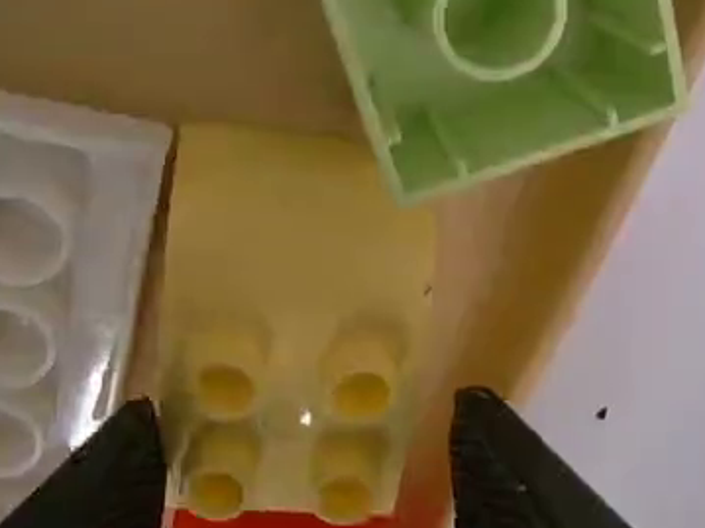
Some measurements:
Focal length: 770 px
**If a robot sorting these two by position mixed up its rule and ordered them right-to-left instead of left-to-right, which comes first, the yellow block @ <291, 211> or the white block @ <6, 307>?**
The yellow block

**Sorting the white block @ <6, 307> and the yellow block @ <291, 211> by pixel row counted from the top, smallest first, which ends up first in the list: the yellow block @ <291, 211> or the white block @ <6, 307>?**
The yellow block

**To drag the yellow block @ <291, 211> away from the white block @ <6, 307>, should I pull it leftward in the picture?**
No

